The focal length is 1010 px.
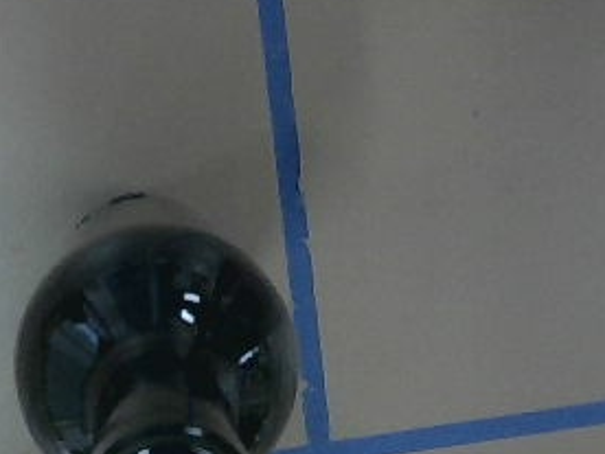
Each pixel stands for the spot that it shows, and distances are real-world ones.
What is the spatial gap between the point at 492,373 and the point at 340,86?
0.439ft

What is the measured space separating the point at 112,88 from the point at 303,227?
0.304 ft

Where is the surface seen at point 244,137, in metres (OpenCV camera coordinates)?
(-0.023, -0.035, 0.400)

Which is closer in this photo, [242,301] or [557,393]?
[242,301]

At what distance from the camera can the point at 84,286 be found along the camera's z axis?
240 millimetres

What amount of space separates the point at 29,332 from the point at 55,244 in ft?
0.499

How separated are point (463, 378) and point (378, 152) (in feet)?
0.329

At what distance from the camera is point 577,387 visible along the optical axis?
437 mm

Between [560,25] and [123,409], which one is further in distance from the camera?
[560,25]

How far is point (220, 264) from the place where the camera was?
252 mm

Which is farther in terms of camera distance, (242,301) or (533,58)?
(533,58)

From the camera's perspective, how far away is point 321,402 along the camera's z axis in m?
0.418

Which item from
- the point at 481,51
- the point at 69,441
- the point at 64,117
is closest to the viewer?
the point at 69,441

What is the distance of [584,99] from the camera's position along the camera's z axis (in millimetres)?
422

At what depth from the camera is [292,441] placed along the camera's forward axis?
418mm

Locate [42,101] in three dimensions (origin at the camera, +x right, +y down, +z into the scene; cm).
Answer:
(-10.0, -4.8, 38.4)

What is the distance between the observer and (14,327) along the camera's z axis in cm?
39.3

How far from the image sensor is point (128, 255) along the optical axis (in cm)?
24.7

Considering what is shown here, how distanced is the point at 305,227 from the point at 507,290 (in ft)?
0.286

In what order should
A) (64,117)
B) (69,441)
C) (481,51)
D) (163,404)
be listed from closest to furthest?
(163,404) < (69,441) < (64,117) < (481,51)

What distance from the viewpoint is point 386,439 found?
425 mm

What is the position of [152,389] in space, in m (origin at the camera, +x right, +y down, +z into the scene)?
(-0.029, 0.032, 0.196)

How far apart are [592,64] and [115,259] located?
0.808 feet
